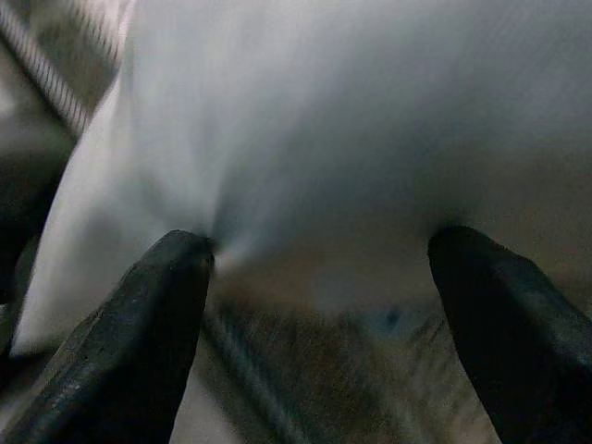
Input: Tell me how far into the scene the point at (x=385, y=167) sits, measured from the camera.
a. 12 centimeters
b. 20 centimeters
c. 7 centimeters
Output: c.
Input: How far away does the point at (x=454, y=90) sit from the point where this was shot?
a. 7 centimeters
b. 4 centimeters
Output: a.
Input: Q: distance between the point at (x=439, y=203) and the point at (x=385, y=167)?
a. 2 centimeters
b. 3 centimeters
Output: a.
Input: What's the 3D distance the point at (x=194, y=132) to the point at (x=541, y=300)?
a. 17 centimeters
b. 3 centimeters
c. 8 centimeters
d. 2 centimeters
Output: c.
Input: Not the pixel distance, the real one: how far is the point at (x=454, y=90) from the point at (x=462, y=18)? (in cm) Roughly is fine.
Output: 1 centimeter
